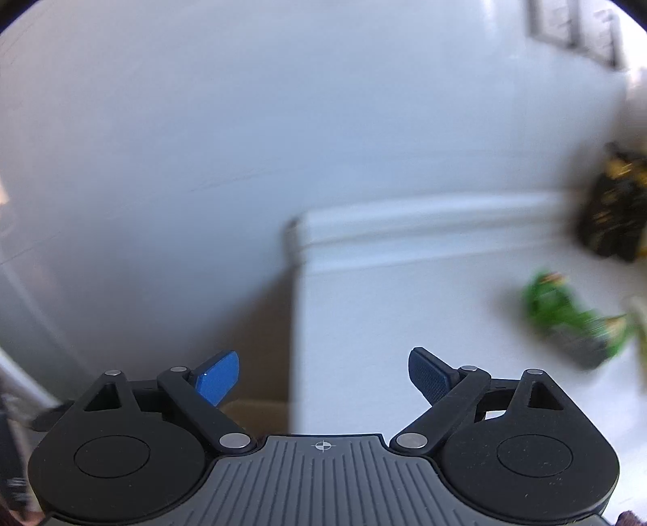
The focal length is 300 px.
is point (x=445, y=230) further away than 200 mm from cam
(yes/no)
Yes.
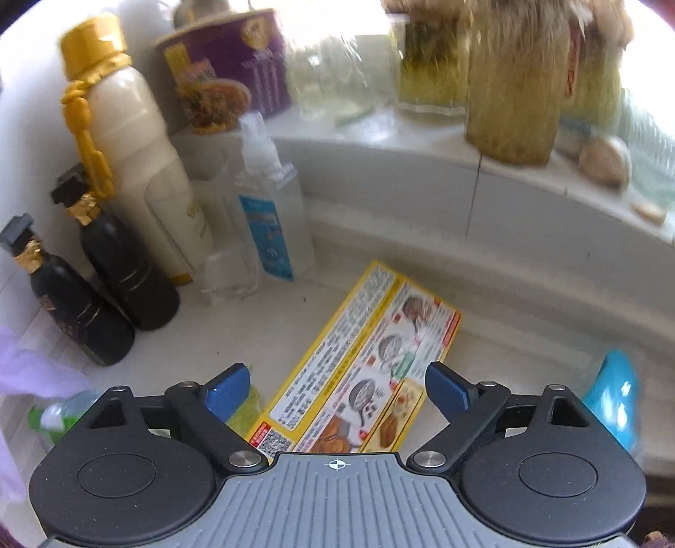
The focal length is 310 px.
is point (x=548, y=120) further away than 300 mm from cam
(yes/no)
No.
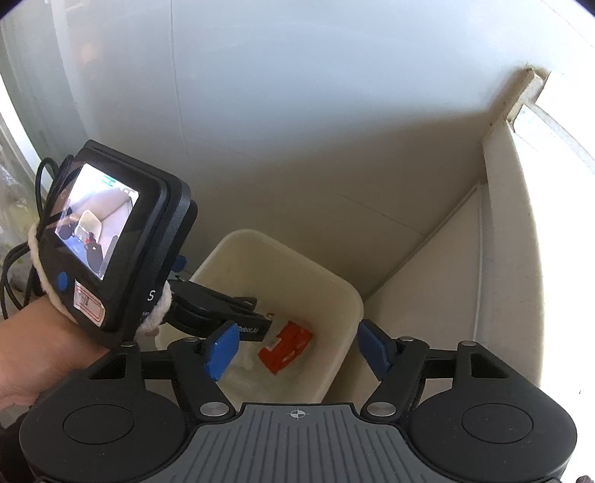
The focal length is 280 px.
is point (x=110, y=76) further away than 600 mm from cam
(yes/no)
No.
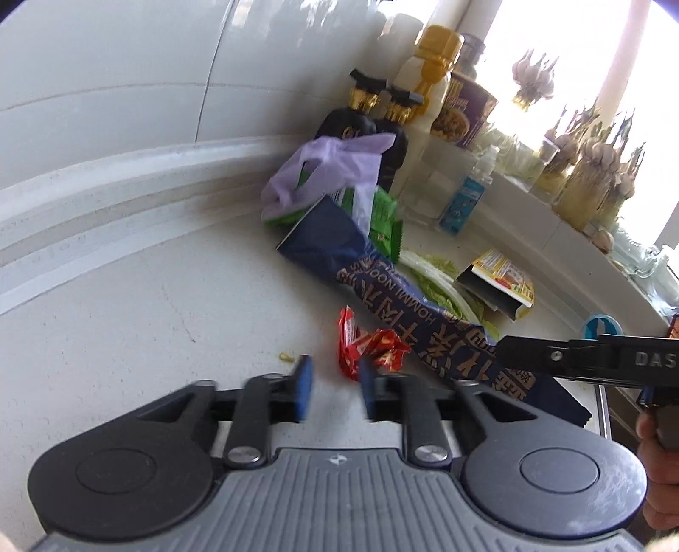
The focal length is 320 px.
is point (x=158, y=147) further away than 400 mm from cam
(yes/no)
No.
